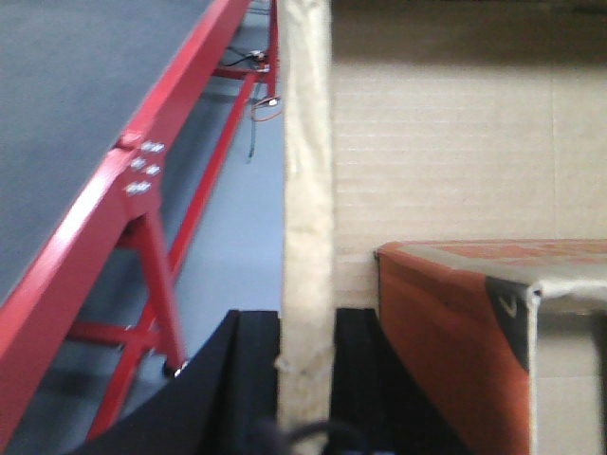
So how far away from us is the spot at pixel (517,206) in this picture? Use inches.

10.3 in

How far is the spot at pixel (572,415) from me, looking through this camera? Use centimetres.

25.0 cm

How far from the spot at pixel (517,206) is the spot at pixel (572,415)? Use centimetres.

11.5 cm

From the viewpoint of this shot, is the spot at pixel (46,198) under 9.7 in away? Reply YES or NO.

NO

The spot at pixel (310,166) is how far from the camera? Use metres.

0.096 m

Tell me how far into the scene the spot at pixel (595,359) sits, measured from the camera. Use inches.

9.7 in

